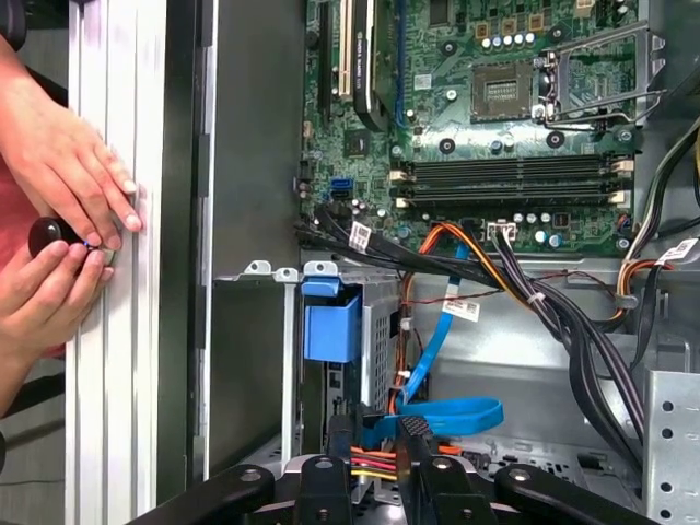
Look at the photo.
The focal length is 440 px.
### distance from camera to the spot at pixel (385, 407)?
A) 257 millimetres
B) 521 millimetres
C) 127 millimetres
A) 257 millimetres

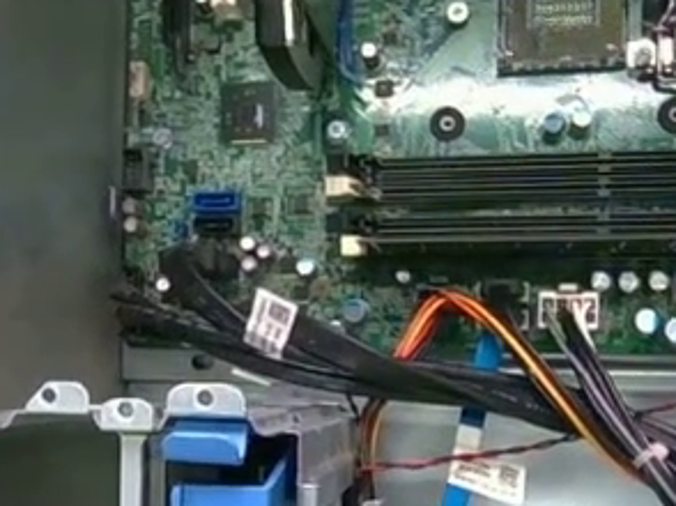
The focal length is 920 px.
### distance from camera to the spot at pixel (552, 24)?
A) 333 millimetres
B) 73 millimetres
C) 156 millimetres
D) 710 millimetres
A) 333 millimetres

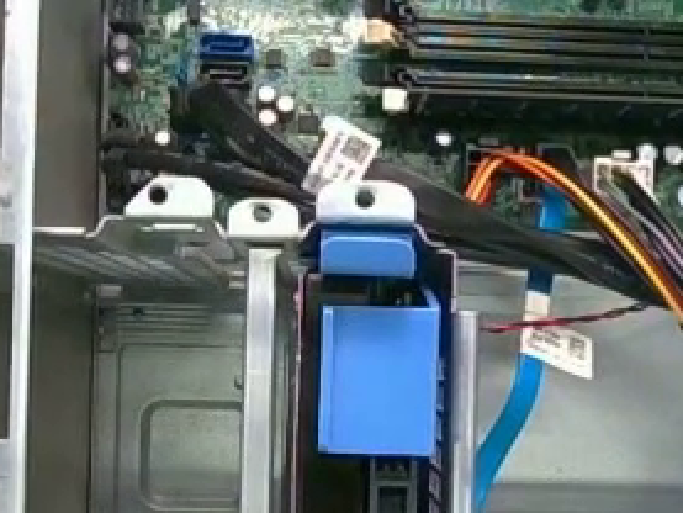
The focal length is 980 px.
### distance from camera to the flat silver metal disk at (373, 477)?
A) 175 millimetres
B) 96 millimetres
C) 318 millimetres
A) 175 millimetres

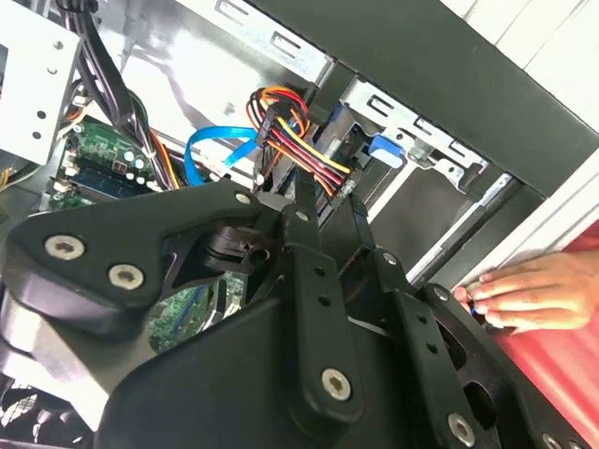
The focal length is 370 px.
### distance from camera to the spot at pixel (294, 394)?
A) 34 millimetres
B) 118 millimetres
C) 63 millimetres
C) 63 millimetres

